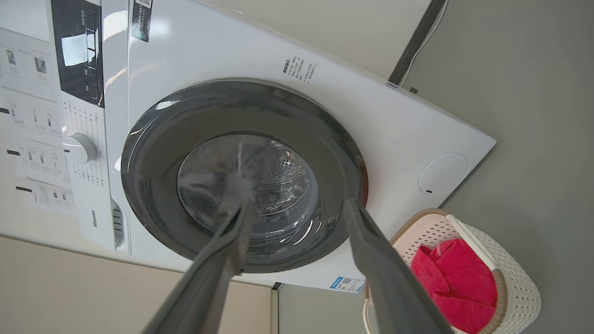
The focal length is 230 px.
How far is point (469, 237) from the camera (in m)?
0.338
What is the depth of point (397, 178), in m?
0.484
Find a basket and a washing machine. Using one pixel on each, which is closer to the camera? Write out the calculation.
Basket: at (434, 226), depth ≈ 45.7 cm
Washing machine: at (205, 100), depth ≈ 34.0 cm
Comparison: 34.0 < 45.7
Closer: washing machine
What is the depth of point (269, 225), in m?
0.574
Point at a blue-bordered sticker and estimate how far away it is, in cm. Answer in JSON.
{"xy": [345, 284], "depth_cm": 72.1}
